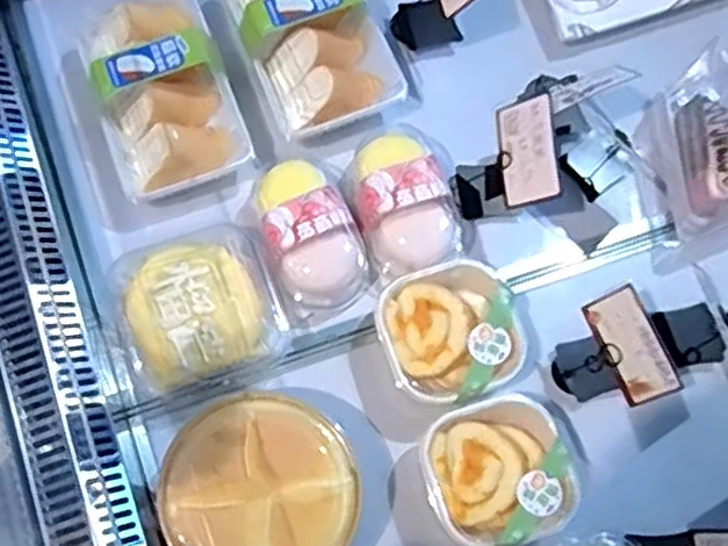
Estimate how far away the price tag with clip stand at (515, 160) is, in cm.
68.0
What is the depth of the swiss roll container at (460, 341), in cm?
67.6
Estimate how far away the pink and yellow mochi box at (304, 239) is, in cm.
70.1
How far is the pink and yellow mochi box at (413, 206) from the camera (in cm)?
71.4
